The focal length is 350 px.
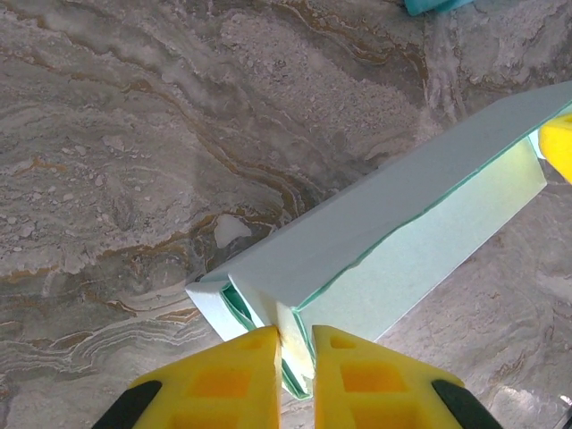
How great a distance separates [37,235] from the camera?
0.163 meters

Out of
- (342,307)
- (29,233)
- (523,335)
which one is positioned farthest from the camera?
(523,335)

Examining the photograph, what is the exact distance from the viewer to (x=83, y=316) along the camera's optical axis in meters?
0.169

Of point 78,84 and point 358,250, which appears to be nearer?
point 358,250

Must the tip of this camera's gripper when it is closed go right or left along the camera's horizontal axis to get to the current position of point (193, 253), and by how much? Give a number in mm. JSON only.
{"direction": "left", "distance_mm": 55}

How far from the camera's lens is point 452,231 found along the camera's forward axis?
13.2 cm

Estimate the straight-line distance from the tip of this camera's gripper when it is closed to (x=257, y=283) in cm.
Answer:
2.0

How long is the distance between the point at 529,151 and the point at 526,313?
0.234 metres

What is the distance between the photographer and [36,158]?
164 mm

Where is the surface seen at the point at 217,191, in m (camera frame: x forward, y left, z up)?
(0.201, 0.042, 0.013)

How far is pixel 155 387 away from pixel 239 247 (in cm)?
14.4

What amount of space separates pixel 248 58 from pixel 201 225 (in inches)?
4.16

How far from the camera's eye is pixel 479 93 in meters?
0.305

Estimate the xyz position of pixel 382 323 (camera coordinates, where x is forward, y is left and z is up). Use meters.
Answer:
(0.123, -0.033, -0.038)

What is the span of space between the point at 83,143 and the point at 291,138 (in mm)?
116

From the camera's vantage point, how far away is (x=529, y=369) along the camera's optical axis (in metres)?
0.313

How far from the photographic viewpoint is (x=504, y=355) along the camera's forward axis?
0.300 metres

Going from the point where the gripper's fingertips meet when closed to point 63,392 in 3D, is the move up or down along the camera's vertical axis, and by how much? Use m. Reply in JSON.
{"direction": "down", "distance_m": 0.049}

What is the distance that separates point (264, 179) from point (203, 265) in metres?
0.063

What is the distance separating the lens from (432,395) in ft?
0.190

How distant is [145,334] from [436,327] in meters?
0.208

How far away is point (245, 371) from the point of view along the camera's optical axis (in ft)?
0.229

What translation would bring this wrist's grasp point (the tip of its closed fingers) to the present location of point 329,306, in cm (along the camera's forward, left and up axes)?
(2.1, -1.1, 0.5)

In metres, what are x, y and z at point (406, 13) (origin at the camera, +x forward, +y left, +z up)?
(0.272, -0.091, 0.157)

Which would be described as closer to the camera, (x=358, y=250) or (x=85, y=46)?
(x=358, y=250)

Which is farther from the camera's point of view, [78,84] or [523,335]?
[523,335]

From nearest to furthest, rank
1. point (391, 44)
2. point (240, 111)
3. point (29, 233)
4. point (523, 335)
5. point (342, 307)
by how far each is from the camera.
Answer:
point (342, 307) < point (29, 233) < point (240, 111) < point (391, 44) < point (523, 335)
